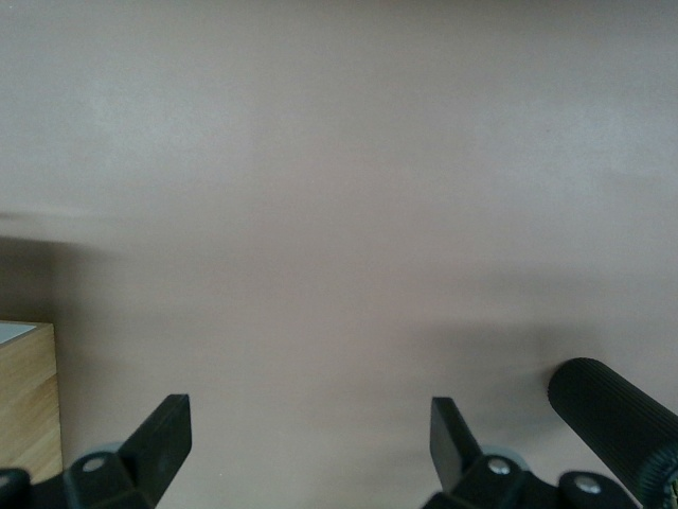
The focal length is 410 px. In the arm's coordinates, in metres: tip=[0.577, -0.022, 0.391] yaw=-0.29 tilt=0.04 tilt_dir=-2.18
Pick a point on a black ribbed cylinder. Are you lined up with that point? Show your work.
Black ribbed cylinder: pixel (627, 428)
Going straight down, the gripper lands at: (334, 256)
Error right in the image ≈ 0.312 m
Error up in the image ≈ -0.168 m
Image right, in the arm's axes = (cos(yaw), sin(yaw)) = (cos(-0.29), sin(-0.29)) = (0.958, -0.286)
Image up, in the arm's axes = (-sin(yaw), cos(yaw)) = (0.286, 0.958)
Move = error right × image right + error up × image up = 0.312 × (0.958, -0.286) + (-0.168) × (0.286, 0.958) = (0.251, -0.250) m
Goal = tip + move = (0.577, -0.022) + (0.251, -0.250) = (0.828, -0.272) m
Length of the move = √(0.251² + (-0.250)²) = 0.354 m
Lined up (within 0.02 m)? 0.354 ≥ 0.02, so no
